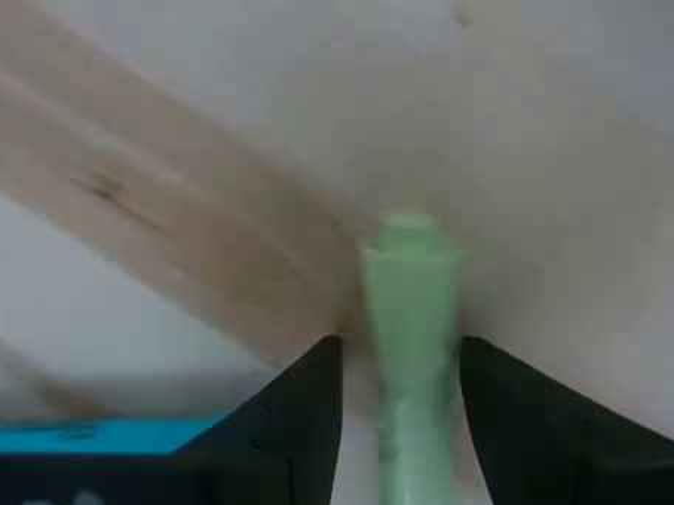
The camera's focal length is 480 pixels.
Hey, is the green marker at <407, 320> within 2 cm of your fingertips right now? Yes.
